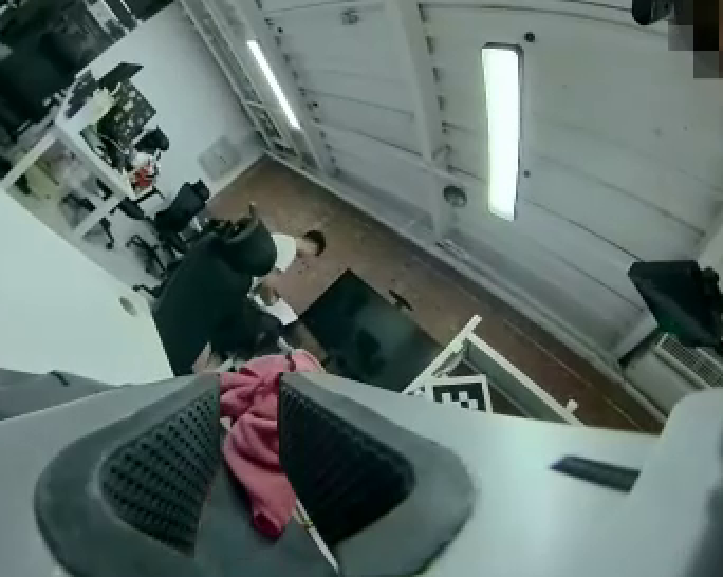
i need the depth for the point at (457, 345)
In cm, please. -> 251.8 cm
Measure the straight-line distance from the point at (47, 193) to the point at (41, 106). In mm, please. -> 712 mm
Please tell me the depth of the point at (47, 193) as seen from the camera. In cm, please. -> 159.1 cm
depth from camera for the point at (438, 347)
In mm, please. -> 2791 mm
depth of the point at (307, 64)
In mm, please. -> 3003 mm
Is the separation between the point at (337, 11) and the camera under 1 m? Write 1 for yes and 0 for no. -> 0
